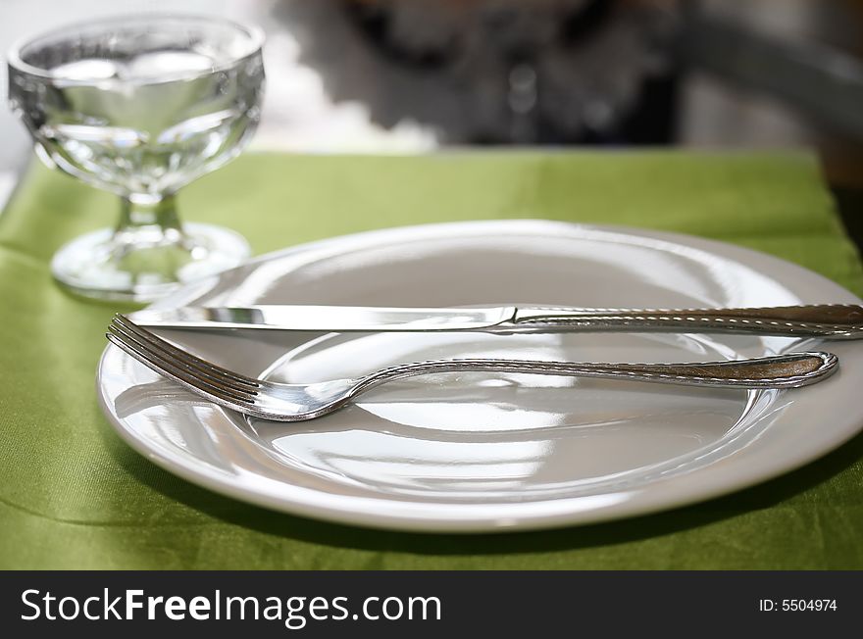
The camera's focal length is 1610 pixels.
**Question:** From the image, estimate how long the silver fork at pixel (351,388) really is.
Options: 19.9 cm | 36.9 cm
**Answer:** 19.9 cm

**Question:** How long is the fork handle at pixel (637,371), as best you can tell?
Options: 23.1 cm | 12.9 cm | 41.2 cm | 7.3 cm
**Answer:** 12.9 cm

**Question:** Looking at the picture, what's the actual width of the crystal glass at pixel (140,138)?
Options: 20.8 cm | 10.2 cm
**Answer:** 10.2 cm

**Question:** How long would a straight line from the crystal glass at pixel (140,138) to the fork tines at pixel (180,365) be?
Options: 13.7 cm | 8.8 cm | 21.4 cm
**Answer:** 13.7 cm

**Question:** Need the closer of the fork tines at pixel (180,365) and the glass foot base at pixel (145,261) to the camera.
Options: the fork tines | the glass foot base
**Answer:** the fork tines

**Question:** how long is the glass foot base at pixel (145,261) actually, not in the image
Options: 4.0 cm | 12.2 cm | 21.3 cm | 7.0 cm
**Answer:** 7.0 cm

